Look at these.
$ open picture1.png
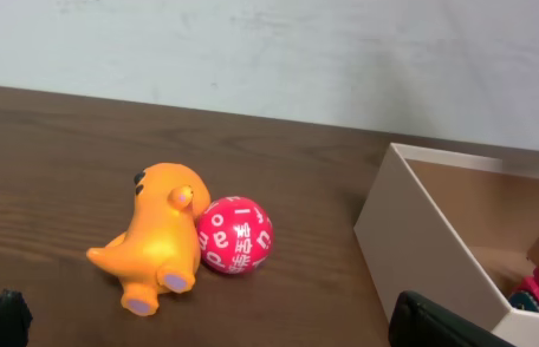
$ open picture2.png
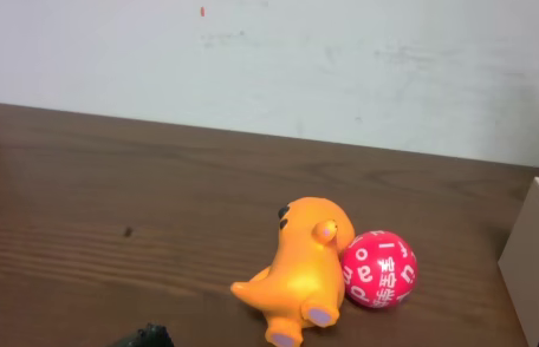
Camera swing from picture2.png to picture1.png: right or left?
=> right
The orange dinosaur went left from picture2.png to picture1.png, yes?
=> yes
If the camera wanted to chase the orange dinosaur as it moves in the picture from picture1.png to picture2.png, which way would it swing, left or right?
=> right
